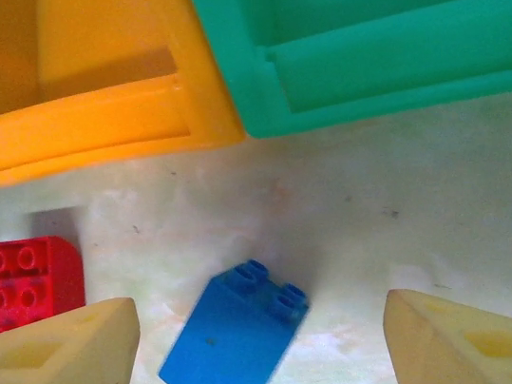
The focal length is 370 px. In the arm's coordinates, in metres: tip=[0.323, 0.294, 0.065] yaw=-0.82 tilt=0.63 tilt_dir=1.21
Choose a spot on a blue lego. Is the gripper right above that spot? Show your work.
Blue lego: pixel (234, 333)
Where the gripper would land: (297, 281)
Error right in the picture ≈ -0.015 m
Error up in the picture ≈ -0.012 m
Picture right, in the arm's axes = (cos(yaw), sin(yaw)) = (cos(-0.82), sin(-0.82)) = (0.682, -0.731)
Picture up, in the arm's axes = (-sin(yaw), cos(yaw)) = (0.731, 0.682)
Move = error right * picture right + error up * picture up = -0.015 * (0.682, -0.731) + (-0.012) * (0.731, 0.682) = (-0.019, 0.003) m
New position = tip + move = (0.323, 0.294) + (-0.019, 0.003) = (0.304, 0.297) m
Length of the move = sqrt((-0.019)^2 + 0.003^2) = 0.019 m
Lined up (within 0.02 m)? 0.019 < 0.02, so yes
